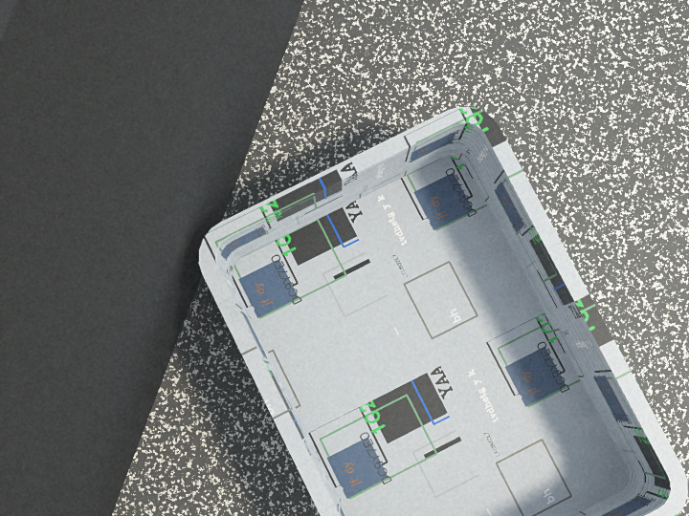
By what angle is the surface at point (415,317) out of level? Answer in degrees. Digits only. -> 0
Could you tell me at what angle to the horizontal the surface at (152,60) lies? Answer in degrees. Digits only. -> 90
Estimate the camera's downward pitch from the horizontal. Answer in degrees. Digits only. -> 83
